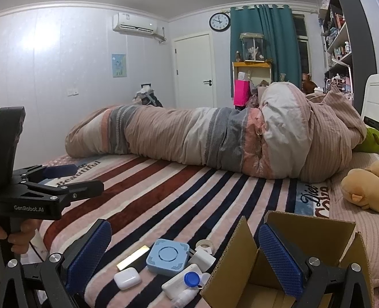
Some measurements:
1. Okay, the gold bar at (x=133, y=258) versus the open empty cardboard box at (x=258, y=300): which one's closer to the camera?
The open empty cardboard box
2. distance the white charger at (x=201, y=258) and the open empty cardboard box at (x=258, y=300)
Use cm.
14.4 cm
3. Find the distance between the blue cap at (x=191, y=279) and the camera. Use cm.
25.8 cm
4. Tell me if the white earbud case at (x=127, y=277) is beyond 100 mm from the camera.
Yep
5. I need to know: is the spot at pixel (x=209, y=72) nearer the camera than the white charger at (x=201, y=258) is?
Nope
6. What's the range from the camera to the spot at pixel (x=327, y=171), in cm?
51.5 cm
